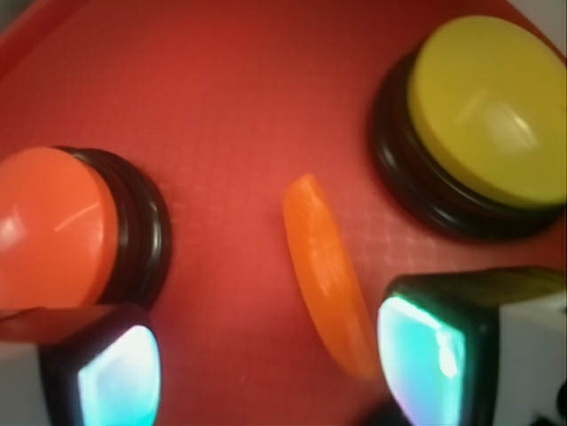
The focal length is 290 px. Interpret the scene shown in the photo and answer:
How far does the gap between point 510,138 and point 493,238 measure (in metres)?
0.037

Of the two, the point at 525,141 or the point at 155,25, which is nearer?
the point at 525,141

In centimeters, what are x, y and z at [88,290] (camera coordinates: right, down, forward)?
(-5.4, 2.2, 8.5)

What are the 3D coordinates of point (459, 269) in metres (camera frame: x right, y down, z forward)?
(0.070, 0.019, 0.105)

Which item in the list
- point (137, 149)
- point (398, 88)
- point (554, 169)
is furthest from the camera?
point (137, 149)

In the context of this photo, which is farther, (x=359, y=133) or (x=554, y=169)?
(x=359, y=133)

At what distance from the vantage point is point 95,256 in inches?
3.42

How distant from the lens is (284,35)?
135mm

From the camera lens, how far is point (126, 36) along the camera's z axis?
14.6cm

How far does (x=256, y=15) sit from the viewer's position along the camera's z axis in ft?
0.458

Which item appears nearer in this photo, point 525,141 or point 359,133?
point 525,141

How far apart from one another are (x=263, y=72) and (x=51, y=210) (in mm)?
101

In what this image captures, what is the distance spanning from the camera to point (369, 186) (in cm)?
11.5

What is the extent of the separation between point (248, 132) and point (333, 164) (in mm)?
38

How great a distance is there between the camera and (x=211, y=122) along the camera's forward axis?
5.03 inches

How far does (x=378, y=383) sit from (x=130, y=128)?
0.146m

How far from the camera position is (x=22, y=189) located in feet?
0.306

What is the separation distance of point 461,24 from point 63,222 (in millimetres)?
146

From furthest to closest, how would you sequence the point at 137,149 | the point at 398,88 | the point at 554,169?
the point at 137,149
the point at 398,88
the point at 554,169

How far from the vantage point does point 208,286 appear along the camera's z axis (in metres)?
0.112

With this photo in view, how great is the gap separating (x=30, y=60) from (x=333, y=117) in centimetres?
17.7

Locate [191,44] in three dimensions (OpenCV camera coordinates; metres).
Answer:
(-0.038, -0.085, 0.139)

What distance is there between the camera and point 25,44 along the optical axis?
156 mm
